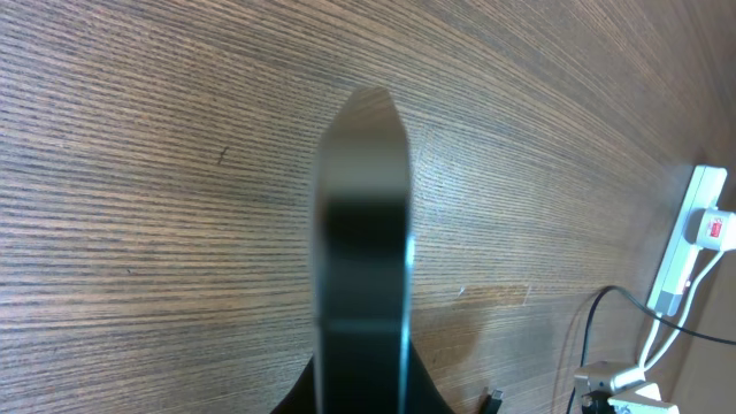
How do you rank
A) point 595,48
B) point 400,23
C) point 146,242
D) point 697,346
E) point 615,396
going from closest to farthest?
point 146,242, point 400,23, point 615,396, point 595,48, point 697,346

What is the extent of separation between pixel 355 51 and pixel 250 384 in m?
0.153

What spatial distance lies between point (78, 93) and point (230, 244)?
0.068 metres

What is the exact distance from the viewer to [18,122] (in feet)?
0.340

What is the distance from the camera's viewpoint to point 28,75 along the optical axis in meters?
0.103

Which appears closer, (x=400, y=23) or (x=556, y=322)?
(x=400, y=23)

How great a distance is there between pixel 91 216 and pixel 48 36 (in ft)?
0.173

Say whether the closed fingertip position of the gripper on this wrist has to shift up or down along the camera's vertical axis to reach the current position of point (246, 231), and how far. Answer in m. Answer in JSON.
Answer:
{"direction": "up", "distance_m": 0.025}

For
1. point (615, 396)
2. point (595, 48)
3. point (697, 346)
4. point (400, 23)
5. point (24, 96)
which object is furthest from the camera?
point (697, 346)

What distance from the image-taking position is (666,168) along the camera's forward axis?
41.8 centimetres

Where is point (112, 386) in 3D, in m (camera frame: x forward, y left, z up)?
(0.132, 0.092, -0.064)

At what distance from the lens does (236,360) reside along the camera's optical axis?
0.519 ft

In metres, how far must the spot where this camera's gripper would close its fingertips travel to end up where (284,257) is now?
0.075

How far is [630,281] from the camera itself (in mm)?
434

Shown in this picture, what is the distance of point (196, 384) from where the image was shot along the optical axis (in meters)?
0.150

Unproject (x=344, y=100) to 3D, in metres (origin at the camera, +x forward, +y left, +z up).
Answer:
(0.161, 0.010, 0.047)

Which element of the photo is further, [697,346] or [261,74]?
[697,346]

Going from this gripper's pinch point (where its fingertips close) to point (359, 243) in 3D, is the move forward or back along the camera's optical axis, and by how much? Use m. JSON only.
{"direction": "back", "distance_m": 0.043}

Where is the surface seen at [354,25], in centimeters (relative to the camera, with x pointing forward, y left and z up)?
(15.6, 0.6, 7.7)

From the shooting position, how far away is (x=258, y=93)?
0.140 metres

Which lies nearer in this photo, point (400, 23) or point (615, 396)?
point (400, 23)

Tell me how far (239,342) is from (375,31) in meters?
0.146

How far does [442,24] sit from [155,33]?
128 millimetres

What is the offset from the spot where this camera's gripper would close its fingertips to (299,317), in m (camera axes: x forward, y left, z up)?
(0.076, 0.031, -0.017)

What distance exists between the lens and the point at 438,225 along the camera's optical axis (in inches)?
8.37

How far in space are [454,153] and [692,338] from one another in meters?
0.859

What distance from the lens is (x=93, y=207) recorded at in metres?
0.118
